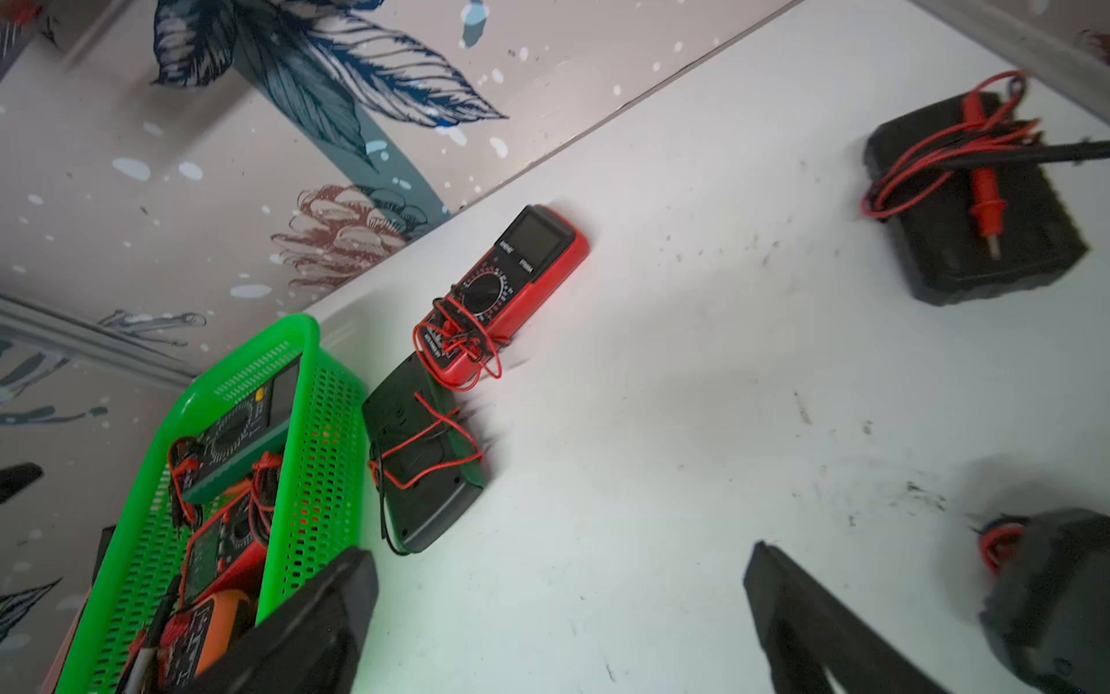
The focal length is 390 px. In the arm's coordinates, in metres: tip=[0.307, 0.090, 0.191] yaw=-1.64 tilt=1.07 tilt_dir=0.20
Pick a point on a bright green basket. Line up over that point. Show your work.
Bright green basket: pixel (318, 516)
Where the gripper would land: (692, 584)
Gap right in the picture ≈ -0.282 m
Gap up in the picture ≈ 0.044 m
Picture right, in the arm's axes = (cos(yaw), sin(yaw)) = (cos(-1.64), sin(-1.64)) = (-0.069, -0.998)
Picture up, in the arm's axes = (-sin(yaw), cos(yaw)) = (0.998, -0.069)
Move = gap right · picture right + gap up · picture up = -0.282 · (-0.069, -0.998) + 0.044 · (0.998, -0.069) = (0.063, 0.278) m
Goal = tip + move = (0.307, 0.090) + (0.063, 0.278) = (0.370, 0.368) m
Distance to move = √(0.063² + 0.278²) = 0.285 m
Lined up to begin with (within 0.02 m)? 0.285 ≥ 0.02, so no
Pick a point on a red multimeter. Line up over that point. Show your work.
Red multimeter: pixel (491, 299)
Where the gripper would land: (692, 584)
Gap right in the picture ≈ -0.145 m
Gap up in the picture ≈ 0.221 m
Picture right, in the arm's axes = (cos(yaw), sin(yaw)) = (cos(-1.64), sin(-1.64)) = (-0.069, -0.998)
Picture up, in the arm's axes = (-sin(yaw), cos(yaw)) = (0.998, -0.069)
Move = gap right · picture right + gap up · picture up = -0.145 · (-0.069, -0.998) + 0.221 · (0.998, -0.069) = (0.231, 0.129) m
Goal = tip + move = (0.307, 0.090) + (0.231, 0.129) = (0.538, 0.219) m
Distance to move = √(0.231² + 0.129²) = 0.265 m
Lined up to begin with (within 0.02 m)? 0.265 ≥ 0.02, so no
